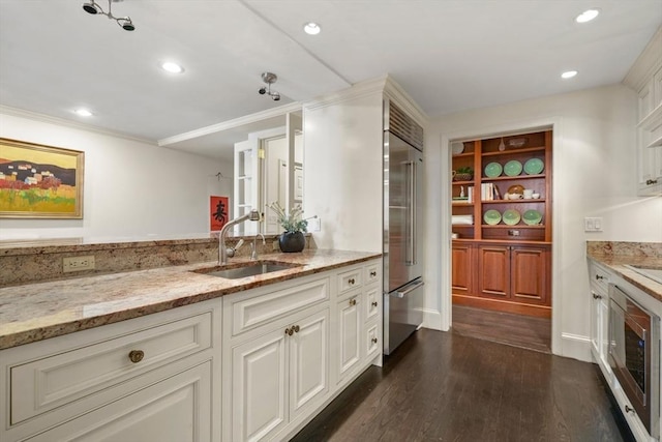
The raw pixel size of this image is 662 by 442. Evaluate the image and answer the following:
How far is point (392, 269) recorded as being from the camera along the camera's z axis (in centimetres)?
253

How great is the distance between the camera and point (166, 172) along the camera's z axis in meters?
4.71

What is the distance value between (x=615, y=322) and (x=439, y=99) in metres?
2.14

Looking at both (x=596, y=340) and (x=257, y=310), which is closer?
(x=257, y=310)

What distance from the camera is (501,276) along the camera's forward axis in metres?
3.87

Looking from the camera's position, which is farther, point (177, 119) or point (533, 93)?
point (177, 119)

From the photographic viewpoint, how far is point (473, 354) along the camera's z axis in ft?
8.52

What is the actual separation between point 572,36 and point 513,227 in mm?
2661

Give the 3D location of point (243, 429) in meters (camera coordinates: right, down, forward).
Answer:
(-0.36, 0.87, 1.26)

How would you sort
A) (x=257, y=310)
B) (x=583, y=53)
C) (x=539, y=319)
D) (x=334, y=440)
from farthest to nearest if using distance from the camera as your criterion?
(x=539, y=319) → (x=583, y=53) → (x=334, y=440) → (x=257, y=310)

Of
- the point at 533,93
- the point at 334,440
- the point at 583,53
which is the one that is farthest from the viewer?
the point at 533,93

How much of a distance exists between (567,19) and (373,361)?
2.56 meters

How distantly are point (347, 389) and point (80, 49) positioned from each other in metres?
2.96

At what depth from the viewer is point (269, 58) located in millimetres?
2086

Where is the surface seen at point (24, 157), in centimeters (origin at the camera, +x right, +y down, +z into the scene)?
(-343, -71, 337)

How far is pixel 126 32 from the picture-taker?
1.89m

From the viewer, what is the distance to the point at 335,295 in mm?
1868

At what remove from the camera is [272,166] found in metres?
3.80

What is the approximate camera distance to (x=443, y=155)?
10.5ft

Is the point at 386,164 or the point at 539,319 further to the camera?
the point at 539,319

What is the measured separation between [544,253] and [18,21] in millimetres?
5012

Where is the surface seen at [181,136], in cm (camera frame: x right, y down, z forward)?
(-211, -120, 425)

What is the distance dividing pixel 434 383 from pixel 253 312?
155cm
